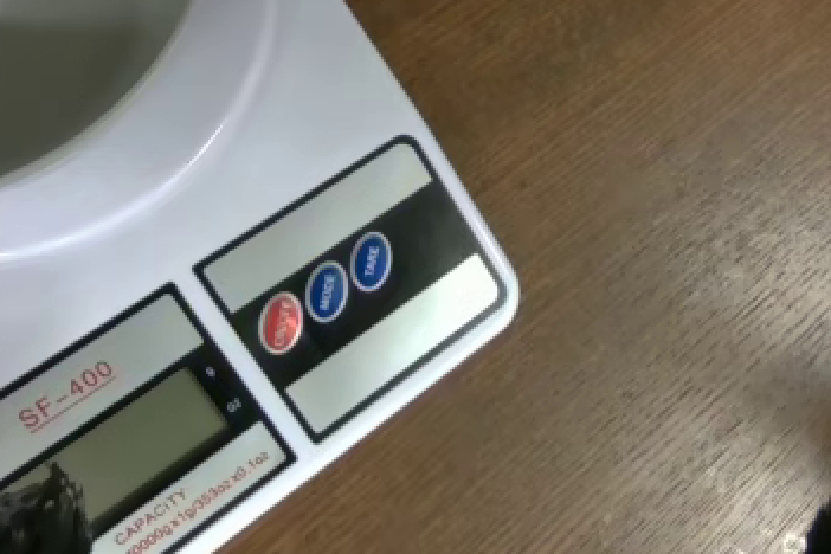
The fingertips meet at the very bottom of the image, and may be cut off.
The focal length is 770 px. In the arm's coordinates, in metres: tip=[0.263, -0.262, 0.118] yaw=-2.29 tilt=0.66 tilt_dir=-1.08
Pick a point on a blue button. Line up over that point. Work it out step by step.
Blue button: at (370, 252)
Going straight down, the gripper lands at: (338, 453)
Error right in the picture ≈ 0.006 m
Error up in the picture ≈ 0.053 m
Picture right, in the arm's axes = (cos(yaw), sin(yaw)) = (cos(-2.29), sin(-2.29)) = (-0.659, -0.752)
Picture up, in the arm's axes = (-sin(yaw), cos(yaw)) = (0.752, -0.659)
Move = error right × picture right + error up × picture up = 0.006 × (-0.659, -0.752) + 0.053 × (0.752, -0.659) = (0.036, -0.039) m
Goal = tip + move = (0.263, -0.262) + (0.036, -0.039) = (0.299, -0.301) m
Distance to move = √(0.036² + (-0.039)²) = 0.053 m
Lined up to begin with (within 0.02 m)? 0.053 ≥ 0.02, so no
